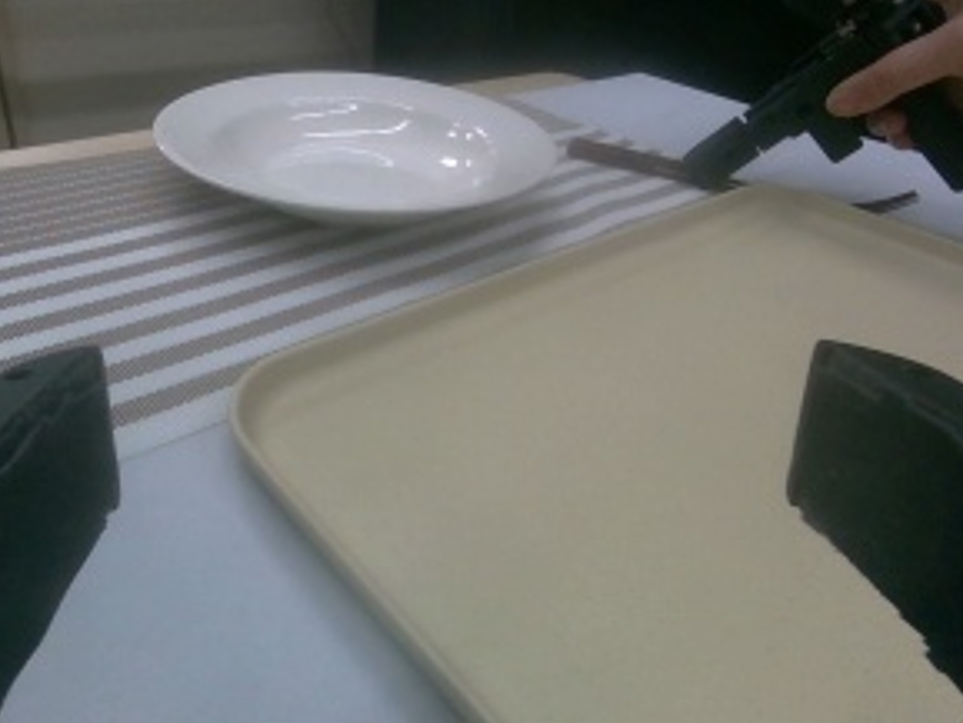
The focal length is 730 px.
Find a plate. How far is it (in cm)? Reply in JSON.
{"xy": [358, 138], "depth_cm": 44.9}
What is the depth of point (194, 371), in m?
0.259
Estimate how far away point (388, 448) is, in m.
0.230
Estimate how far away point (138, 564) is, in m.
0.190
